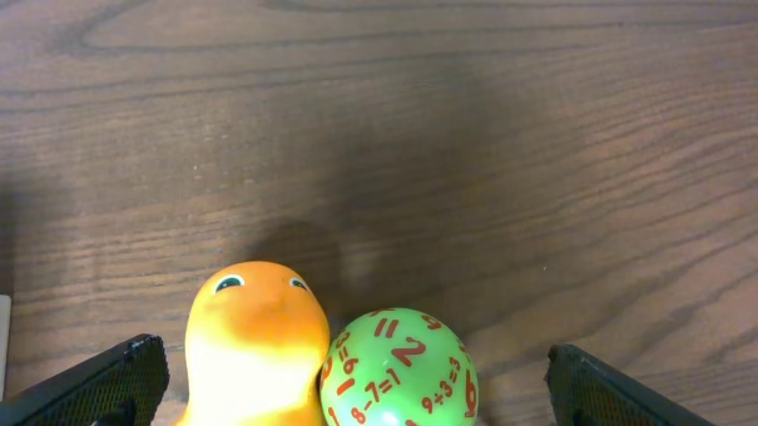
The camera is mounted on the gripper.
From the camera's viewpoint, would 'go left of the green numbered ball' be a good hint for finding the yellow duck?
Yes.

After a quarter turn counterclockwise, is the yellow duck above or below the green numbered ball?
Below.

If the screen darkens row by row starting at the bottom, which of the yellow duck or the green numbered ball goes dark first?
The green numbered ball.

